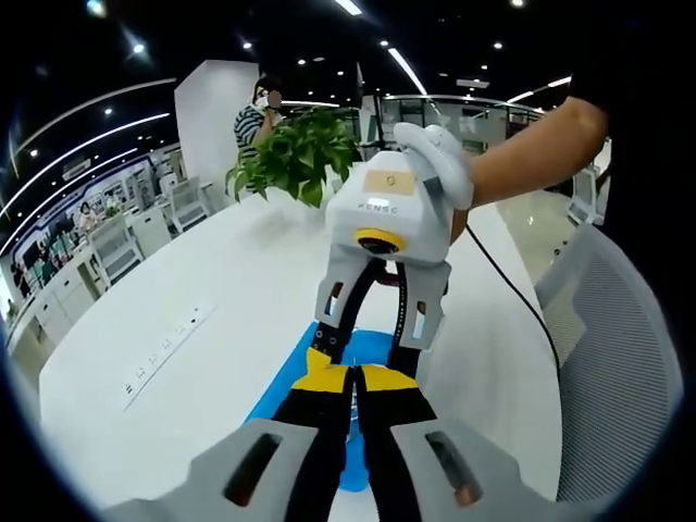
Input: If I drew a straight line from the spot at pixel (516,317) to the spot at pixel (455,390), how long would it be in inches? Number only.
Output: 6.6
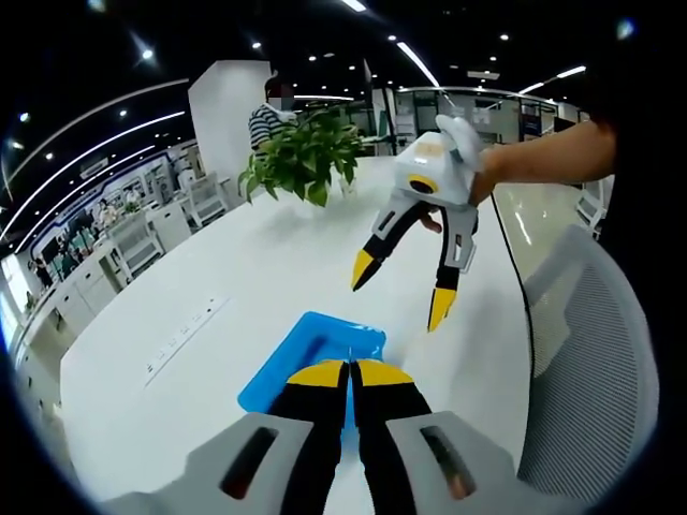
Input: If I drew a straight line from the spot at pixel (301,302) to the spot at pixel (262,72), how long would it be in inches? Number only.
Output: 151.3
